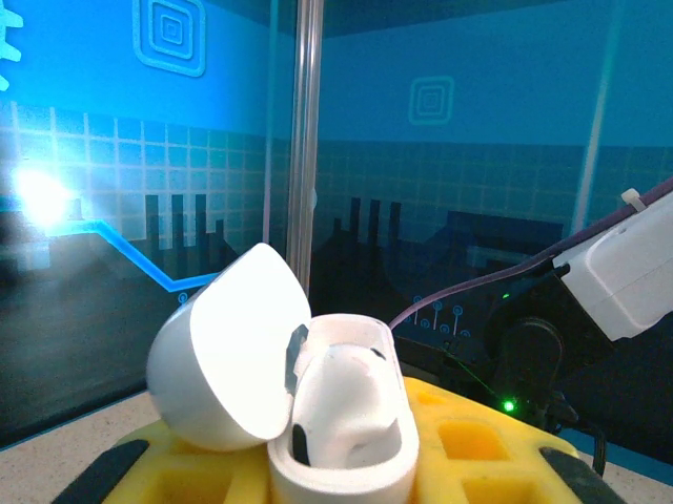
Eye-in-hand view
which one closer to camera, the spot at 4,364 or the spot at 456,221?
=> the spot at 4,364
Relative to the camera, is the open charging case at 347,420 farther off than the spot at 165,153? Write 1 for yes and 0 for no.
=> 0
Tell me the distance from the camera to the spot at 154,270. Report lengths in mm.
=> 630 mm
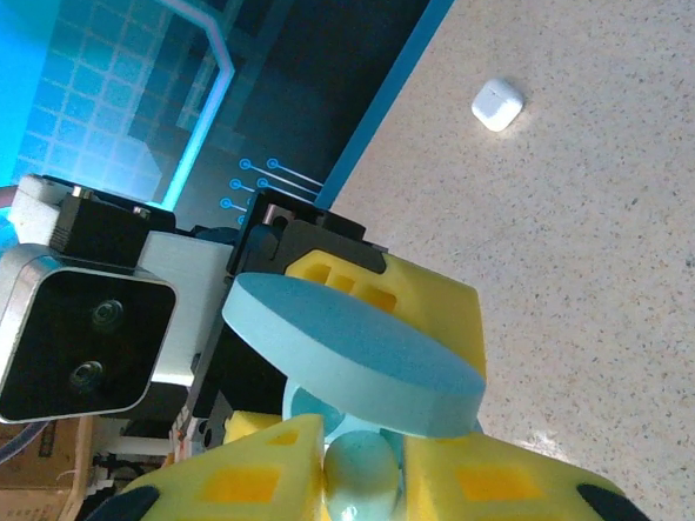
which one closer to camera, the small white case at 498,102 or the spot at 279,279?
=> the spot at 279,279
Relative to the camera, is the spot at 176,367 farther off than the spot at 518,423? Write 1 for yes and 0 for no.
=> 0
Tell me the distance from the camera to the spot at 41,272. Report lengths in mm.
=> 111 mm
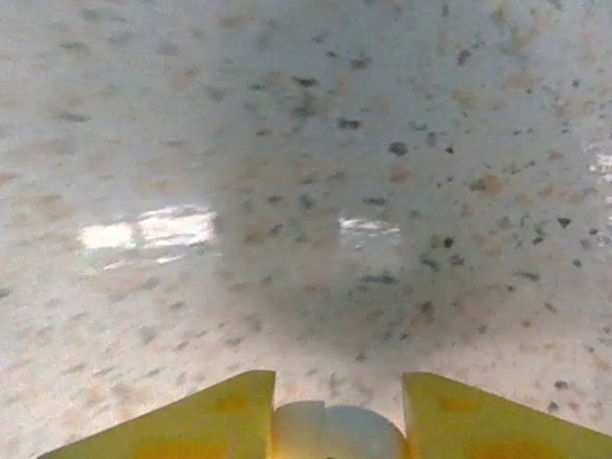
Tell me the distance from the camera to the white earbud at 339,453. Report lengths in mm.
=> 90 mm
